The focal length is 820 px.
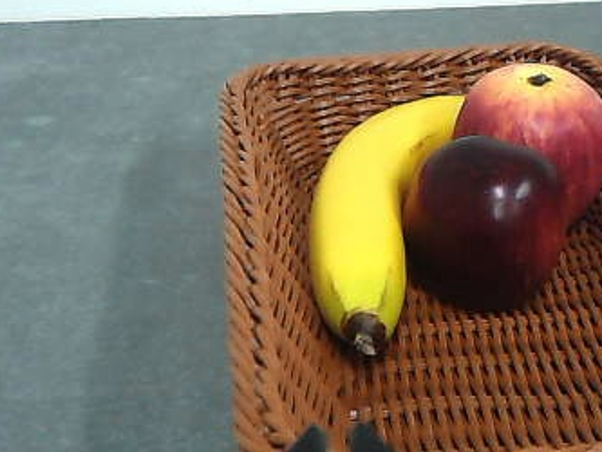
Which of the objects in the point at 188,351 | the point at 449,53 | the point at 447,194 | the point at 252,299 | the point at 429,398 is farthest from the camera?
the point at 449,53

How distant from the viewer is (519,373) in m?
0.292

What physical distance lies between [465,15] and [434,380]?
47.7cm

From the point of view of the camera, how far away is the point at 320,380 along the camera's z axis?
0.895ft

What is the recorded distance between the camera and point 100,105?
0.552 metres

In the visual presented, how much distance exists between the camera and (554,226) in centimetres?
30.3

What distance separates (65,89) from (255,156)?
0.284 meters

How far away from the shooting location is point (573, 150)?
0.334m

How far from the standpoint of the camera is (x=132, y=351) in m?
0.329

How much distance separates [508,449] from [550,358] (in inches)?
1.97

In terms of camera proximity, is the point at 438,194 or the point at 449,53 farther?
the point at 449,53

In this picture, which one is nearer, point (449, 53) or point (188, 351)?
point (188, 351)

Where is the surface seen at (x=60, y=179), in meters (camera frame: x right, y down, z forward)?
(-0.132, -0.025, 0.461)

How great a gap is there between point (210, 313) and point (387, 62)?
0.551 feet

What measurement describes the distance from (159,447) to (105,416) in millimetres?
27

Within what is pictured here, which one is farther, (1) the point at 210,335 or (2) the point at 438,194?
(1) the point at 210,335

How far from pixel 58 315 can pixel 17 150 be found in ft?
0.579

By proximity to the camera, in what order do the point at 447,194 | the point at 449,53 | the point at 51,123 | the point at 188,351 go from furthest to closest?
the point at 51,123 > the point at 449,53 > the point at 188,351 > the point at 447,194

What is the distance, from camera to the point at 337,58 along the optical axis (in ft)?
1.412

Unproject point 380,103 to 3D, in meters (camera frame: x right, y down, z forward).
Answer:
(0.042, -0.064, 0.431)

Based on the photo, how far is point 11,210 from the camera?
1.419 feet

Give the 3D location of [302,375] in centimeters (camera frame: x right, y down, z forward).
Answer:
(0.1, 4.6, 25.2)

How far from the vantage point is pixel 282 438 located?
19.8 cm
